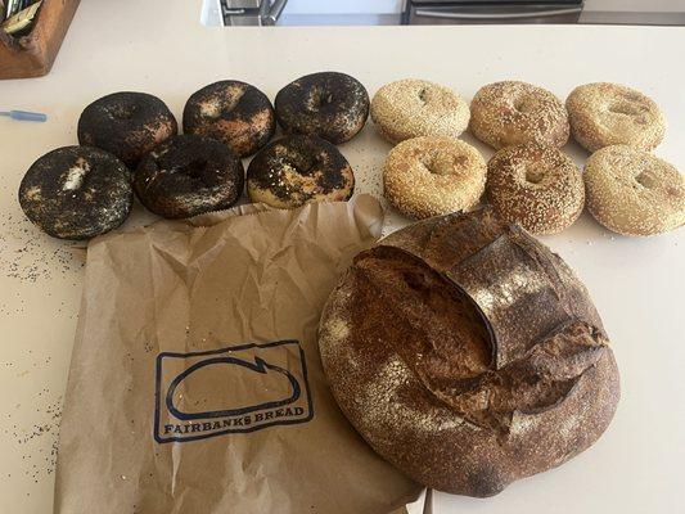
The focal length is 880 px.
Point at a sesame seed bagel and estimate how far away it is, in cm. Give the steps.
Position in the image: (300, 172)
Endpoints: (247, 174), (352, 172)
Span in pixels = √((352 - 247)² + (174 - 172)²) = 105 px
Physical span ≈ 11.2 cm
Depth = focal length × physical span / span in pixels = 880 × 11.2 / 105 = 93.9 cm
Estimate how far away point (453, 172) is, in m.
0.941
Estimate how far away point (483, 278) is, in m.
0.767
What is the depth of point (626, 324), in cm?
89.1
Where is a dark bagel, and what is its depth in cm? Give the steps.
Position in the image: (76, 193)
Endpoints: (19, 195), (131, 190)
Span in pixels = √((131 - 19)² + (195 - 190)²) = 112 px
Physical span ≈ 11.5 cm
Depth = focal length × physical span / span in pixels = 880 × 11.5 / 112 = 90.4 cm
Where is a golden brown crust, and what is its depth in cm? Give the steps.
Position in the image: (463, 364)
Endpoints: (342, 282), (602, 431)
Span in pixels = √((602 - 342)² + (431 - 282)²) = 300 px
Physical span ≈ 26.1 cm
Depth = focal length × physical span / span in pixels = 880 × 26.1 / 300 = 76.6 cm
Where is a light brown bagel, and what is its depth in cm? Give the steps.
Position in the image: (418, 111)
Endpoints: (372, 108), (469, 115)
Span in pixels = √((469 - 372)² + (115 - 108)²) = 97 px
Physical span ≈ 11.3 cm
Depth = focal length × physical span / span in pixels = 880 × 11.3 / 97 = 102.5 cm
